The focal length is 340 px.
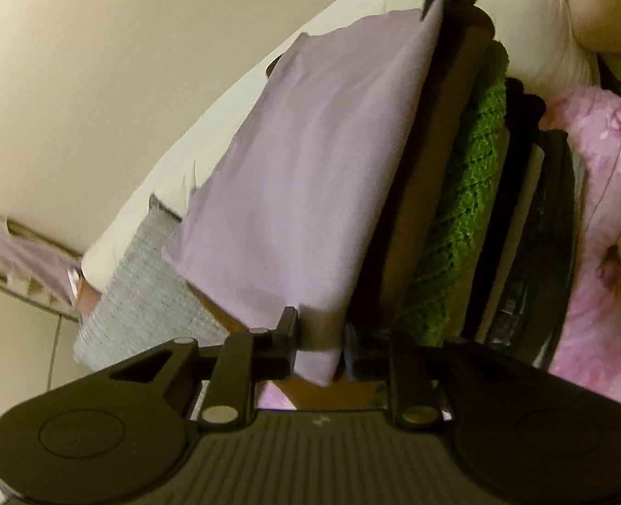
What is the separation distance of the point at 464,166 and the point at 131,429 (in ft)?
0.589

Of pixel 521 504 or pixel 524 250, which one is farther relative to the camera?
pixel 524 250

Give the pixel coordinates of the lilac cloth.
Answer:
(303, 163)

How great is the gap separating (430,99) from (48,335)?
5.732 ft

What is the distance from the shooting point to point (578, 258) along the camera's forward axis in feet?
1.071

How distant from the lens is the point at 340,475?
49 mm

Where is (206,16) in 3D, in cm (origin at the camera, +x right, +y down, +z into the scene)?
(-18.5, -40.4, 47.5)

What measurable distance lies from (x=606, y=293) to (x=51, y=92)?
3.340 feet

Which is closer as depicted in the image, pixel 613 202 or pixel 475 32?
pixel 475 32

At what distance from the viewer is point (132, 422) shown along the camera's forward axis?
57mm

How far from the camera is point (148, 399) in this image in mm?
66

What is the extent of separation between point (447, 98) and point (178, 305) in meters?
0.541

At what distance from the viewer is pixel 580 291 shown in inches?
12.37

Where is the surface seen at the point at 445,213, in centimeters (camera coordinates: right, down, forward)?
(6.9, -2.0, 16.7)

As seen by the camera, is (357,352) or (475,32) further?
(475,32)

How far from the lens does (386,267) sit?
14.8 cm

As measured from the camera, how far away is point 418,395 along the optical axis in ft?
0.223

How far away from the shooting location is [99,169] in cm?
71.4
